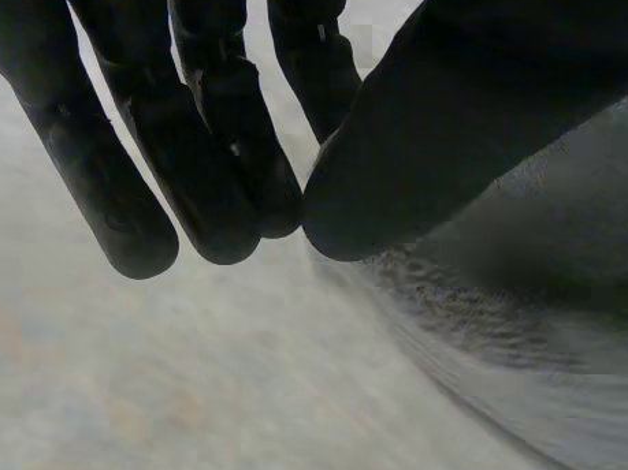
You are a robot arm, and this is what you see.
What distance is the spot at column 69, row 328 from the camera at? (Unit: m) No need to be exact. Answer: Its depth is about 0.54 m.
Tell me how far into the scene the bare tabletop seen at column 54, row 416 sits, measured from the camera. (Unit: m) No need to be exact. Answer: It's about 0.52 m away.
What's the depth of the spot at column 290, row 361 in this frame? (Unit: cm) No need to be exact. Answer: Its depth is about 56 cm.
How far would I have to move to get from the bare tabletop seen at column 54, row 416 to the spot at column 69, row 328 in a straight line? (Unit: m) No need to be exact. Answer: Roughly 0.09 m in a straight line.
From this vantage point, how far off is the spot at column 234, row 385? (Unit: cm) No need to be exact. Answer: 55 cm.
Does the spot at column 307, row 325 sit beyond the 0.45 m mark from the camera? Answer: yes
